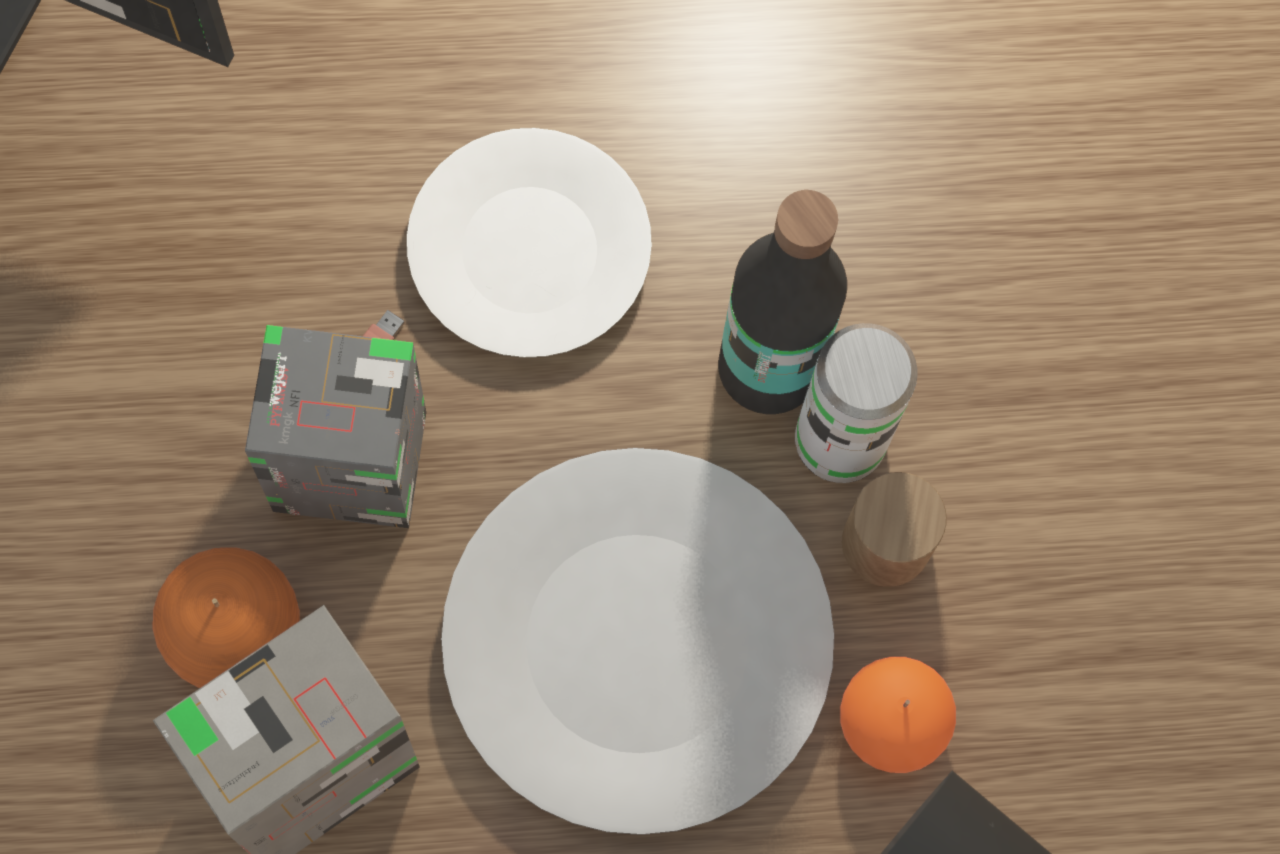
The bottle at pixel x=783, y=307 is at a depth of 1.24 metres.
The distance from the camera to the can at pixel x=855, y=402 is 1.25 metres.
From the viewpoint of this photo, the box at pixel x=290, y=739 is 1.16 metres away.
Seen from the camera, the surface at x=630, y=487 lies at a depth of 1.36 metres.
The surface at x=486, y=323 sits 1.39 metres from the camera.
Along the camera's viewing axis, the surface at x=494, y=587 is 1.34 metres out.
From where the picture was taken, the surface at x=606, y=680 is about 1.34 metres away.
